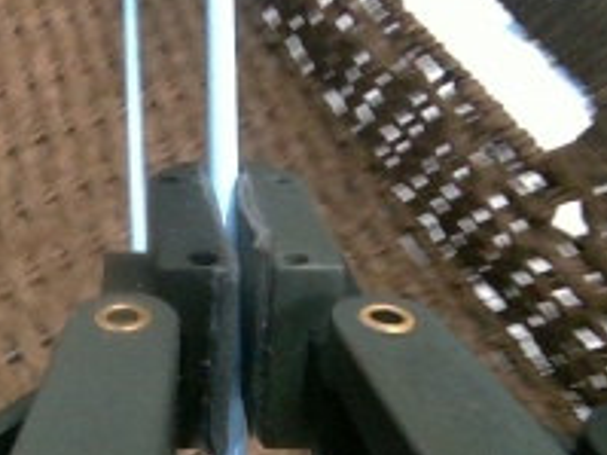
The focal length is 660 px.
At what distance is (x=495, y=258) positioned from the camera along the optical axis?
0.248 m

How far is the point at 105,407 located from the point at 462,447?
0.109 feet

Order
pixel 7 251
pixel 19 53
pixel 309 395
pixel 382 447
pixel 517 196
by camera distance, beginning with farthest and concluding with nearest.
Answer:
pixel 19 53, pixel 517 196, pixel 7 251, pixel 309 395, pixel 382 447

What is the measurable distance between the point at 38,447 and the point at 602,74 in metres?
0.190

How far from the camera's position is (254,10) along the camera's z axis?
301mm

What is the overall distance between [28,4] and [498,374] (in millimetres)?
234

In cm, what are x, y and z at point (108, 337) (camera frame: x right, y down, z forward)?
(-2.2, 1.2, 7.2)

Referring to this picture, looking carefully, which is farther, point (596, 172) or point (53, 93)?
point (53, 93)

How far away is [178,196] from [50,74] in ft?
0.577

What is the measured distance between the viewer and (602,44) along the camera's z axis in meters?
0.200

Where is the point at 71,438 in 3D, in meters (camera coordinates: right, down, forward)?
(-0.021, 0.019, 0.056)

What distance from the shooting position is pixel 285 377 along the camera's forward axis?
0.293 ft

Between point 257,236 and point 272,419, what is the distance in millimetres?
25

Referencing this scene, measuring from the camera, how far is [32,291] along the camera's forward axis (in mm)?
207

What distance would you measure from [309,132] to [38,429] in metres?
0.231

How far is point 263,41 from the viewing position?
29.7cm

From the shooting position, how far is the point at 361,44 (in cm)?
25.6

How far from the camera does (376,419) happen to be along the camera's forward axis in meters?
0.069

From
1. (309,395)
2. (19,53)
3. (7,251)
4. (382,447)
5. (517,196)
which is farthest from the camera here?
(19,53)

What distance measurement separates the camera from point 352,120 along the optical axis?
0.278m

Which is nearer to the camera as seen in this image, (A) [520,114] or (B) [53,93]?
(A) [520,114]

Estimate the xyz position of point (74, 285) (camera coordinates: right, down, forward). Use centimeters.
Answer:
(-7.7, 1.9, 21.3)

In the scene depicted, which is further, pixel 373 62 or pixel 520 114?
pixel 373 62
